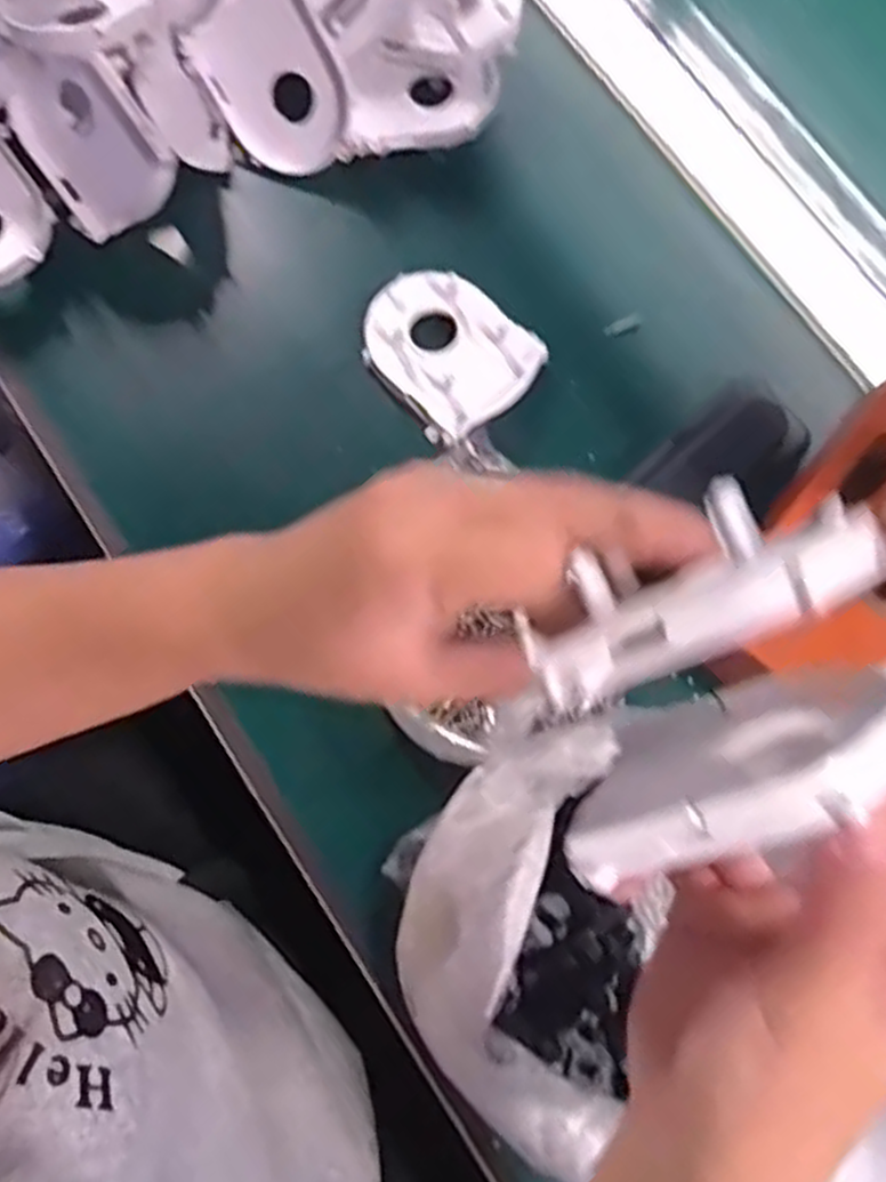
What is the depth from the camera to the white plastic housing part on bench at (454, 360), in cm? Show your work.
Edge pixels: (391, 280), (504, 414)
True size parallel to the image plane ≈ 8.4 cm
Apparent size = √((504 − 391)² + (414 − 280)²) = 175 px
Focal length ≈ 900 px
Distance = focal length × true size / apparent size = 900 × 8.4 / 175 = 43.2 cm
